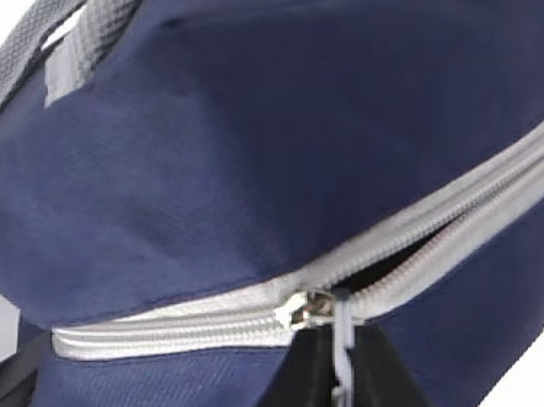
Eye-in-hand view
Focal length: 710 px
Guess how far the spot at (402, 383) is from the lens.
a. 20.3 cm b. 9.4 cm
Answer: b.
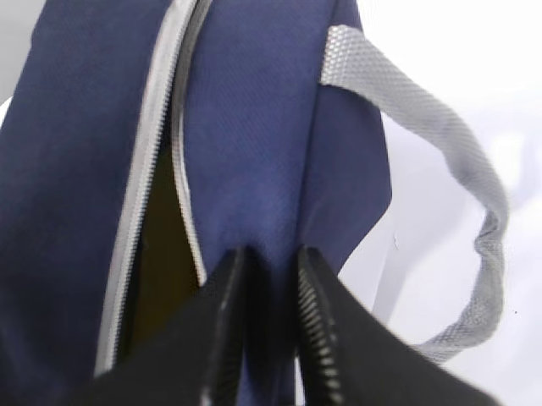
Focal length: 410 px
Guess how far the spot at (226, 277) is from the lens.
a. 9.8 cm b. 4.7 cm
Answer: a.
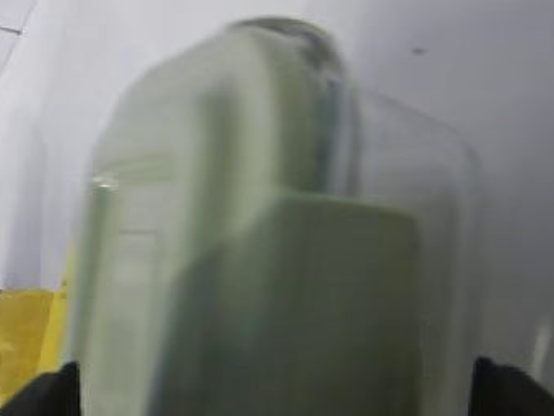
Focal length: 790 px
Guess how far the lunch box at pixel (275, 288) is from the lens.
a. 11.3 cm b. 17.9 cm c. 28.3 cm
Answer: a.
